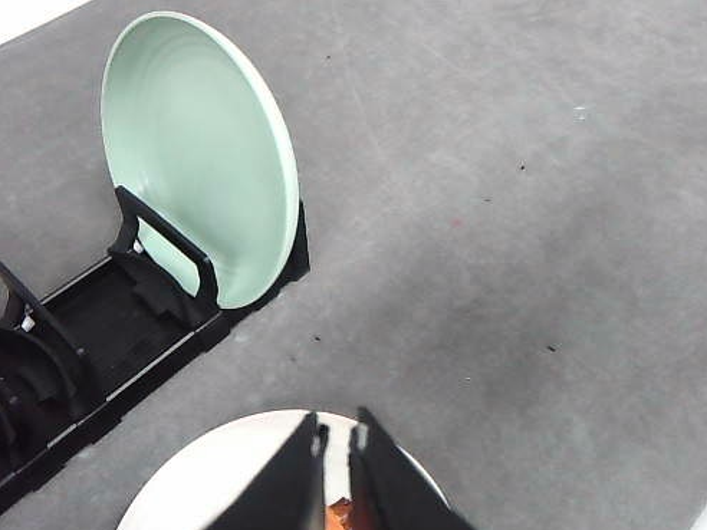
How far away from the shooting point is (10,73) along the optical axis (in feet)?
2.243

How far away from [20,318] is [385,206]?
0.296m

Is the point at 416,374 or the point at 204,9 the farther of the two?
the point at 204,9

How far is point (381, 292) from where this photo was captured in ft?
1.655

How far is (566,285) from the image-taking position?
19.96 inches

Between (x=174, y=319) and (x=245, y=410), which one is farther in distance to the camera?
(x=174, y=319)

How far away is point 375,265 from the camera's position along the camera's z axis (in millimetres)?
521

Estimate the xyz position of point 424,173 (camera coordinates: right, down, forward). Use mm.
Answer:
(64, -82, 586)

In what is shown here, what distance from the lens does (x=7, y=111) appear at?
0.645 m

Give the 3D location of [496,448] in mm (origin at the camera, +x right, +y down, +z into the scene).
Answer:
(93, 119, 424)

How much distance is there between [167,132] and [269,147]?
126 mm

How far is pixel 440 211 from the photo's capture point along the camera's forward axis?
55.7 cm

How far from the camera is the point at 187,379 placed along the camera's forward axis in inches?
18.12

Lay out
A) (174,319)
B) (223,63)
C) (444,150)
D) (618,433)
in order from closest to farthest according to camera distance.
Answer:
(223,63) < (618,433) < (174,319) < (444,150)

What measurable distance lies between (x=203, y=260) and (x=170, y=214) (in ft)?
0.301

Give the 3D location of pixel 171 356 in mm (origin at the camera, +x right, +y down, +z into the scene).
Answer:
(-127, 64, 452)

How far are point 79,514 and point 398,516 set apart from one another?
383 mm

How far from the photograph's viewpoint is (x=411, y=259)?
525 mm

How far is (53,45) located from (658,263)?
0.646 metres

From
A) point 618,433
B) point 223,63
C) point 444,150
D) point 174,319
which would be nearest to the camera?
point 223,63

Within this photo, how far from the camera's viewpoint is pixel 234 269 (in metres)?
0.464

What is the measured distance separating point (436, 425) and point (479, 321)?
0.092m

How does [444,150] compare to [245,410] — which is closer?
[245,410]
